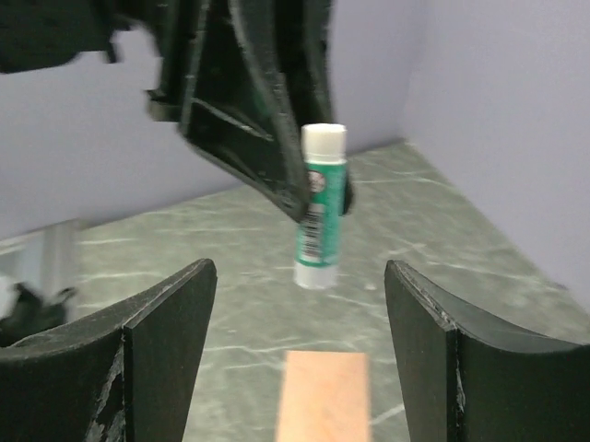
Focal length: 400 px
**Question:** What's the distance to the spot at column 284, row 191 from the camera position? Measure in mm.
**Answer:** 180 millimeters

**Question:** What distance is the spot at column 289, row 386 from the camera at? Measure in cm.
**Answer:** 52.9 centimeters

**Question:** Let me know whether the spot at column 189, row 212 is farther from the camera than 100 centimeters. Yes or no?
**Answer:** no

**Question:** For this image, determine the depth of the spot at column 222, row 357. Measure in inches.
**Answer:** 22.3 inches

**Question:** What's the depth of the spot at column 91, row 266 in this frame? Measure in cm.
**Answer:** 69.7 centimeters

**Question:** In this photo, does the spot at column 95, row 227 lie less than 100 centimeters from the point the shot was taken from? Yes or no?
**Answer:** yes

